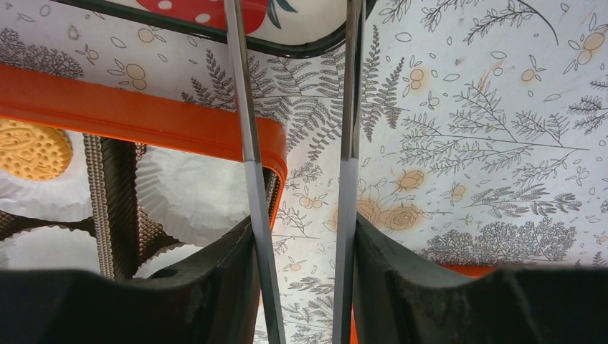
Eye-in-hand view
Which border of the image, left or right, is farther from the orange-yellow cookie near <34, 145>?
Right.
Should the camera pan left to bring the orange-yellow cookie near <34, 145> to the centre of the shot?
Yes.
